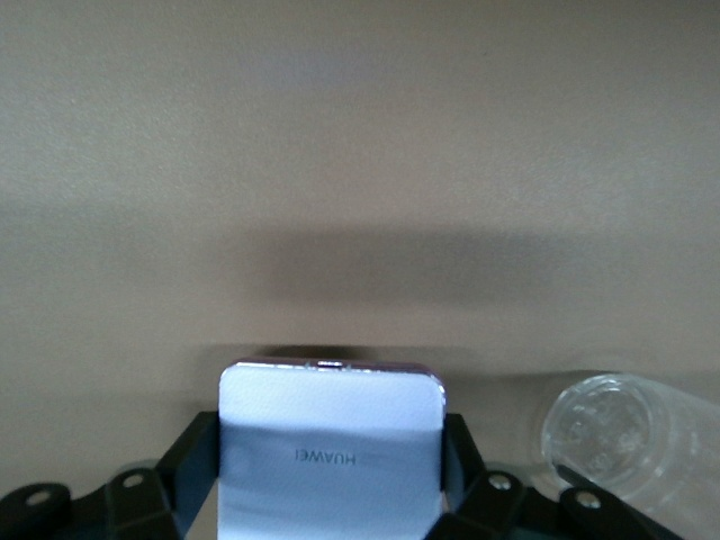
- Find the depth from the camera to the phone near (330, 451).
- 0.141 metres
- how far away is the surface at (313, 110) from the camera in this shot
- 0.161 metres
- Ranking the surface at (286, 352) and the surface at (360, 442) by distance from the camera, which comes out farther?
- the surface at (286, 352)
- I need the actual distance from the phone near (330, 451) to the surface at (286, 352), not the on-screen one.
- 0.045 metres
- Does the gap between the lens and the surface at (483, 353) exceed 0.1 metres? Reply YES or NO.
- YES
